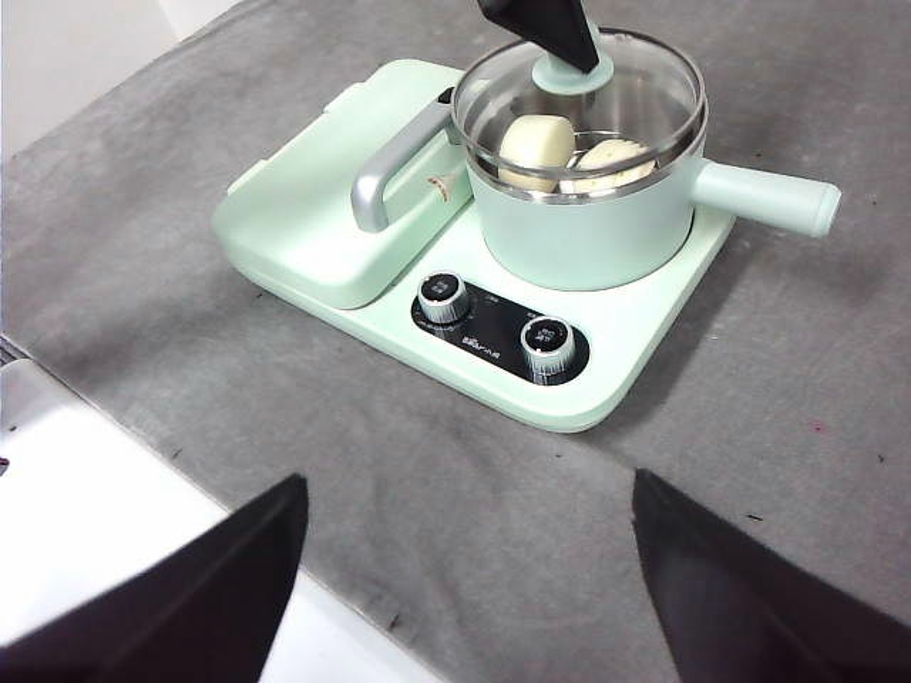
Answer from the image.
Compute the lateral displacement of the point at (x=584, y=229) from the center of the fingertips.
Answer: right 2.8in
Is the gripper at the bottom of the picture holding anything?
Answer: No, its two dark fingers are apart with nothing between them.
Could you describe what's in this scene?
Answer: A pale green cooking appliance with two knobs sits on a grey surface, with a matching pot on one side and a raised section with a silver handle on the other. The pot has a clear lid, and pale yellow pieces can be seen inside. A black tool reaches in at the top by the lid's knob, and two dark gripper fingers show at the bottom.
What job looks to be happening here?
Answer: Apparently handling the pot's lid.
Tell me the distance from the camera to the point at (x=584, y=229).
Answer: 15.6in
